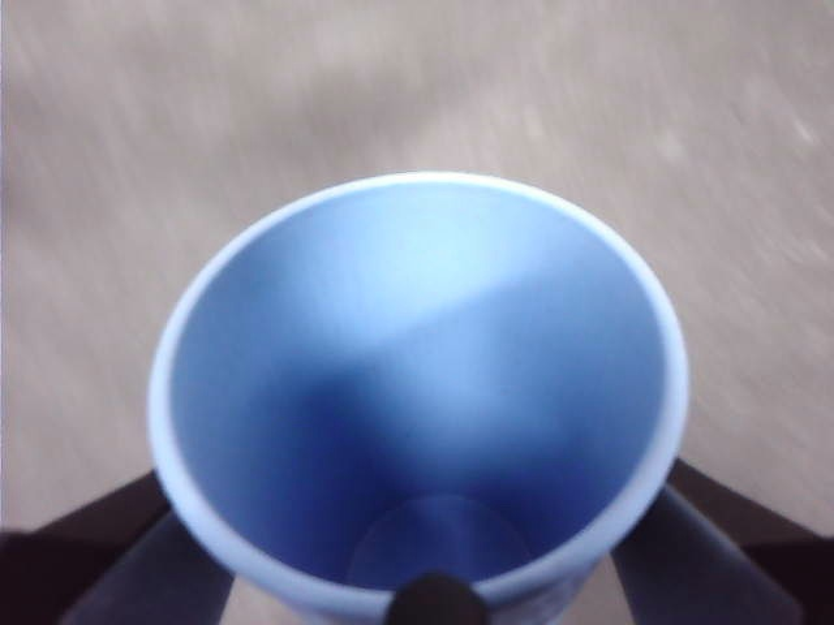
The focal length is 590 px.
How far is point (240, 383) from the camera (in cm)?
9.9
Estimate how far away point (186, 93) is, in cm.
27.8
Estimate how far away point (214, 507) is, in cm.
7.3
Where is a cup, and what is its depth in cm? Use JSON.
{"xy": [417, 391], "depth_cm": 13.5}
